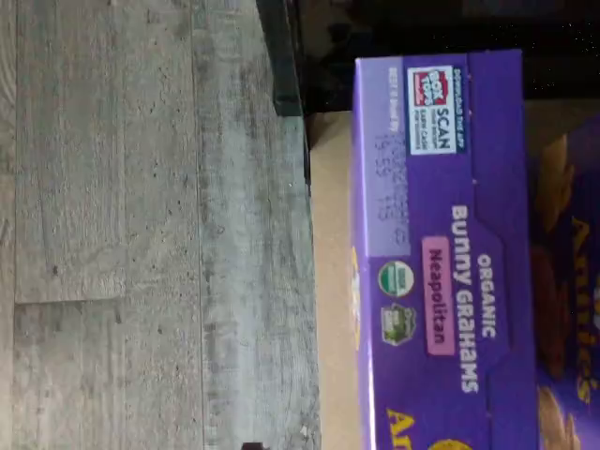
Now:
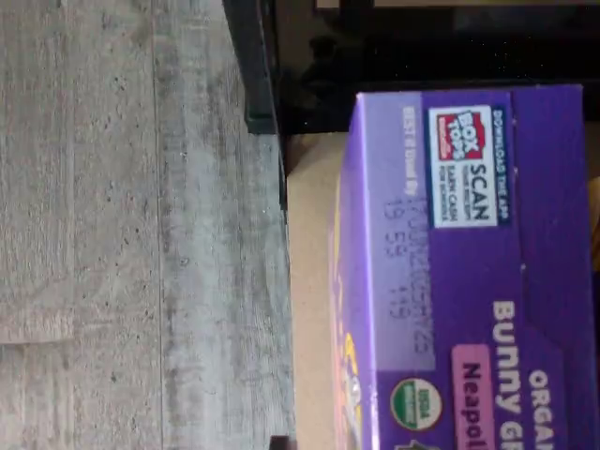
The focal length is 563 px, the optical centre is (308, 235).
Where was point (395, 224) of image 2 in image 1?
[382, 153]
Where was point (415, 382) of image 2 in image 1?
[396, 263]
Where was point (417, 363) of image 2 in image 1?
[397, 250]
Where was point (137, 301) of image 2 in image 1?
[179, 264]
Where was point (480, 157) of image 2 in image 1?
[444, 103]
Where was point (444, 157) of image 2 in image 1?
[418, 104]
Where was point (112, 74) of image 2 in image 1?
[155, 64]
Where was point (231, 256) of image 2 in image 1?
[261, 225]
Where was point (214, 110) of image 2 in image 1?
[246, 95]
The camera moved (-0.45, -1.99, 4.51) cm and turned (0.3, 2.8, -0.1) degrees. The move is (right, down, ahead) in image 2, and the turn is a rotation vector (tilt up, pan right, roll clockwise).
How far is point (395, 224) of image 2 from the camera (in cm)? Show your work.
Match in image 1: (382, 153)
Lens distortion: small
Without the rotation = (382, 153) rotated by (-0.3, -2.8, 0.1) degrees = (354, 157)
Parallax in y = 157 - 224 = -67 px
Pixels from centre = 157 - 235 = -78 px
Depth = (focal length * move down - pixels from centre * move ahead) / parallax = (563 * (-1.99) - (-78) * 4.51) / (-67) = (-1120.37 - (-351.78)) / (-67) = -768.59 / (-67) = 11.5 cm
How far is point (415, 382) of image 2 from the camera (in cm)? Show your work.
Match in image 1: (396, 263)
Lens distortion: small
Without the rotation = (396, 263) rotated by (-0.3, -2.8, 0.1) degrees = (368, 266)
Parallax in y = 266 - 382 = -116 px
Pixels from centre = 266 - 235 = 31 px
Depth = (focal length * move down - pixels from centre * move ahead) / parallax = (563 * (-1.99) - 31 * 4.51) / (-116) = (-1120.37 - 139.81) / (-116) = -1260.18 / (-116) = 10.9 cm
